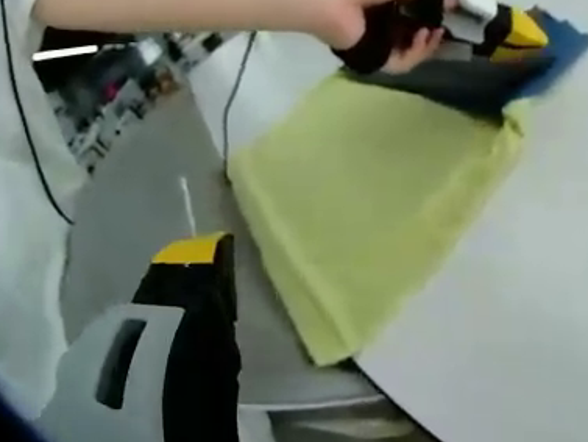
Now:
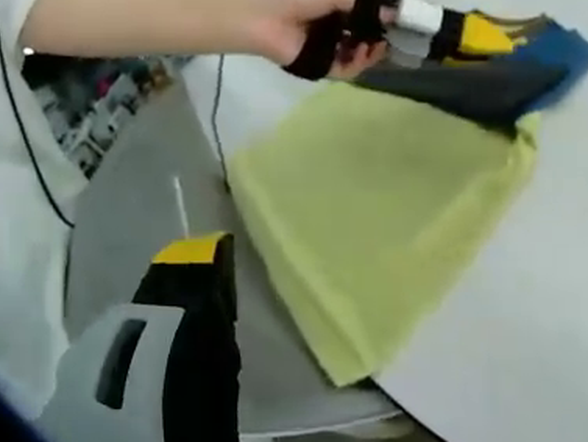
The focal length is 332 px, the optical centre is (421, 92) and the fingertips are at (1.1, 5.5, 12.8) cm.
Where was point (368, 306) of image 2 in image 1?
[355, 290]
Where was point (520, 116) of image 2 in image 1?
[507, 103]
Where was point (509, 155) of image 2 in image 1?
[494, 142]
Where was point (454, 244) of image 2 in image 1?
[439, 229]
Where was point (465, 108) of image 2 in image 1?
[455, 97]
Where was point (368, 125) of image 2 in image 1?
[364, 117]
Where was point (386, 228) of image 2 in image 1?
[375, 215]
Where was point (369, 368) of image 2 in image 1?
[350, 348]
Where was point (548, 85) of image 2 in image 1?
[535, 72]
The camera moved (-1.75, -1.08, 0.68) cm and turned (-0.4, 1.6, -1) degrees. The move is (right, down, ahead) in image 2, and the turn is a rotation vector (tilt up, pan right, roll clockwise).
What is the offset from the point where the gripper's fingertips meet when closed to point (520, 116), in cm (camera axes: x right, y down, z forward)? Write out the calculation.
In image 1: (507, 103)
Lens distortion: small
Without the rotation = (507, 103) rotated by (0.4, -1.6, 1) degrees = (497, 102)
Parallax in x = 497 − 520 = -23 px
Pixels from centre = 497 − 421 = 76 px
Depth = (focal length × move right − pixels from centre × move ahead) ÷ parallax = (332 × (-1.75) − 76 × 0.68) ÷ (-23) = (-581 − 51.68) ÷ (-23) = -632.68 ÷ (-23) = 27.5 cm
Right of the camera ≈ 8.5 cm
Down from the camera ≈ 2.0 cm
From the fingertips = (right, down, depth) − fingertips = (8.5, 2.0, 27.5) − (1.1, 5.5, 12.8) = (7.4, -3.5, 14.7) cm
If I closed now, would that point be between the fingertips? no
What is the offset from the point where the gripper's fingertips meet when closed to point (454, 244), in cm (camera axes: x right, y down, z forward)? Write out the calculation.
In image 1: (439, 229)
Lens distortion: large, but it has little effect on this depth
Without the rotation = (439, 229) rotated by (0.4, -1.6, 1) degrees = (427, 226)
Parallax in x = 427 − 454 = -27 px
Pixels from centre = 427 − 421 = 6 px
Depth = (focal length × move right − pixels from centre × move ahead) ÷ parallax = (332 × (-1.75) − 6 × 0.68) ÷ (-27) = (-581 − 4.08) ÷ (-27) = -585.08 ÷ (-27) = 21.7 cm
Right of the camera ≈ 2.4 cm
Down from the camera ≈ 10.7 cm
From the fingertips = (right, down, depth) − fingertips = (2.4, 10.7, 21.7) − (1.1, 5.5, 12.8) = (1.3, 5.2, 8.9) cm
If I closed now, would that point be between the fingertips? no
